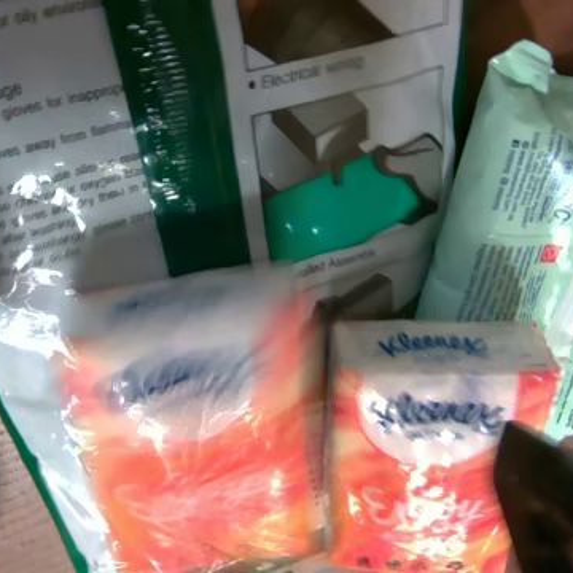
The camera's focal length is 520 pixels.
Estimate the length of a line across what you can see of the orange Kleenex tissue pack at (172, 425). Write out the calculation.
Real size ≈ 5.7 cm
Endpoints: (74, 435), (321, 410)
Size in the image = √((321 - 74)² + (435 - 410)²) = 248 px
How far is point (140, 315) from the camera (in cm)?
10.5
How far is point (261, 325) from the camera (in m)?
0.108
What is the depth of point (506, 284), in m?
0.133
